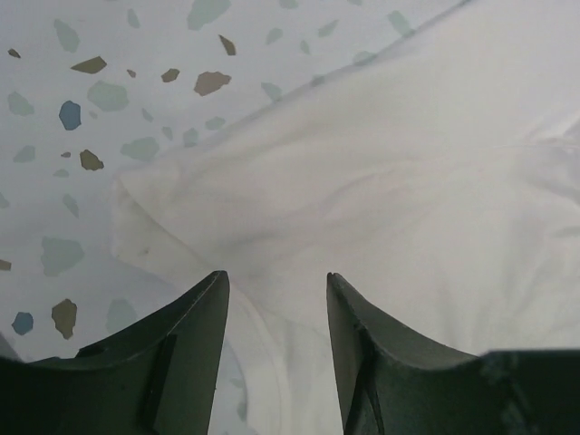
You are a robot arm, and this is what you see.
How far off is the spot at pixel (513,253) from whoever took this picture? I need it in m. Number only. 0.236
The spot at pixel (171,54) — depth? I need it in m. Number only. 0.194
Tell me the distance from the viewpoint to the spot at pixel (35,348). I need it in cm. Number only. 22.2
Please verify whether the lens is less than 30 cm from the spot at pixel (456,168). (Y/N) Y.
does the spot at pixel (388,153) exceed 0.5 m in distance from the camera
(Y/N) N.
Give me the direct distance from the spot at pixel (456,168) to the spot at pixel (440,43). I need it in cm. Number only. 7.4
